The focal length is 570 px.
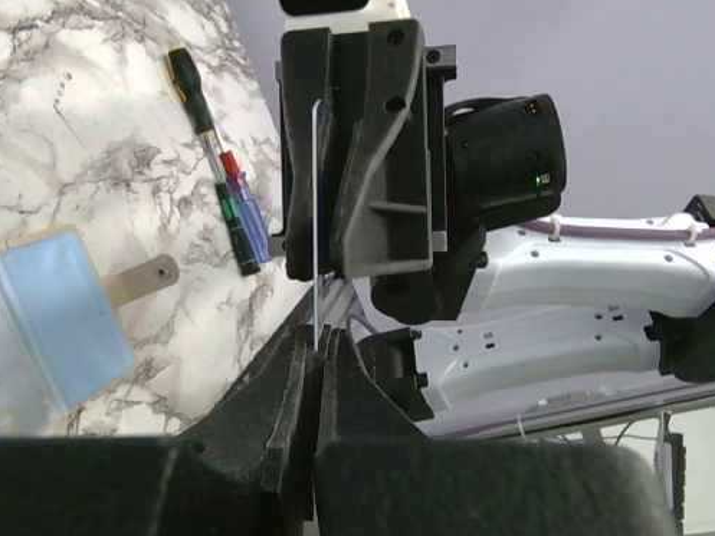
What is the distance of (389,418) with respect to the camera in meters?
0.085

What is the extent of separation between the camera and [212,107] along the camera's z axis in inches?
23.75

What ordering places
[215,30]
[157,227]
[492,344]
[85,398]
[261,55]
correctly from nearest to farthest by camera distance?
[85,398], [157,227], [492,344], [215,30], [261,55]

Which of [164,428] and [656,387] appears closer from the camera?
[164,428]

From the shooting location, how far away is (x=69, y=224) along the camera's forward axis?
0.361 m

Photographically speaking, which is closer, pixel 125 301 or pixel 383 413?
pixel 383 413

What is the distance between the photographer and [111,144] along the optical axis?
1.393ft

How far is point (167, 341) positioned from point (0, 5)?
252mm

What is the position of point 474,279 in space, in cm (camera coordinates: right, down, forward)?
(7.5, 0.7, 36.6)

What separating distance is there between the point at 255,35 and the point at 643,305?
1.920ft

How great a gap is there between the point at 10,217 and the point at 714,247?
455 mm

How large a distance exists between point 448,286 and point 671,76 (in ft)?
1.699

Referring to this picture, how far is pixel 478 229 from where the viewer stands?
1.114 feet

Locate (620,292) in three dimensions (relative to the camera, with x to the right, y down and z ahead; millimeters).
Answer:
(186, 17, 400)

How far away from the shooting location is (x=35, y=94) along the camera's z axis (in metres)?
0.365

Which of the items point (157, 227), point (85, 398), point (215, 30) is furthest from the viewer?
point (215, 30)

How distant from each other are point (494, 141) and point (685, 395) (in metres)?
0.659

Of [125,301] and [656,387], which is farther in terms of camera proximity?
[656,387]

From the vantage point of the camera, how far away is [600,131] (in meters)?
0.722

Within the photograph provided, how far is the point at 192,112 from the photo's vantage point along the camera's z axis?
546 mm

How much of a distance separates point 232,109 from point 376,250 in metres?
0.511

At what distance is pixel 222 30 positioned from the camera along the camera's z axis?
0.687 meters

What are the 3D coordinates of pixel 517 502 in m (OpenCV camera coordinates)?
(0.009, 0.013, 0.031)
